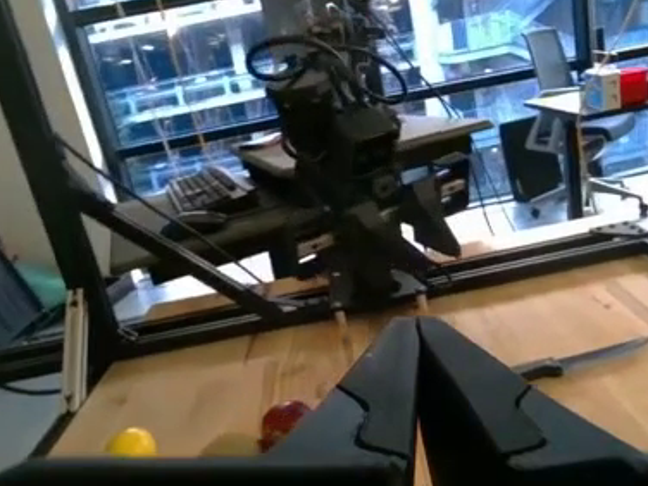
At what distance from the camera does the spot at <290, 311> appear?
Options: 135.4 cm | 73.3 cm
73.3 cm

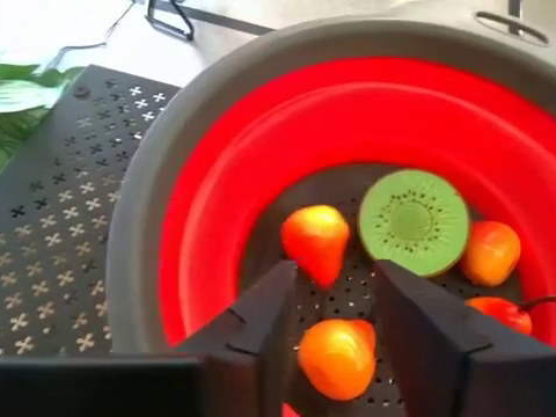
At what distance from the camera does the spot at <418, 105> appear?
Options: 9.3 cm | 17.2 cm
17.2 cm

